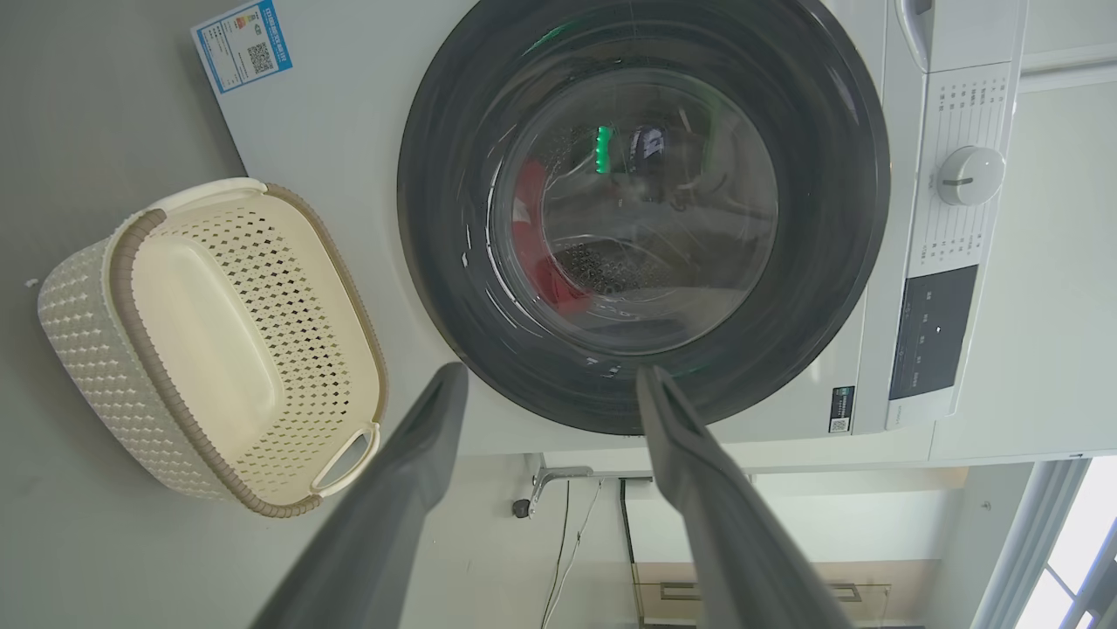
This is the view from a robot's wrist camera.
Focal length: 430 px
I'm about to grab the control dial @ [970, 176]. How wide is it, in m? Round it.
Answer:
I'd estimate 0.05 m.
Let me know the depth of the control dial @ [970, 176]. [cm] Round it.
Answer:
I'd say 34 cm.
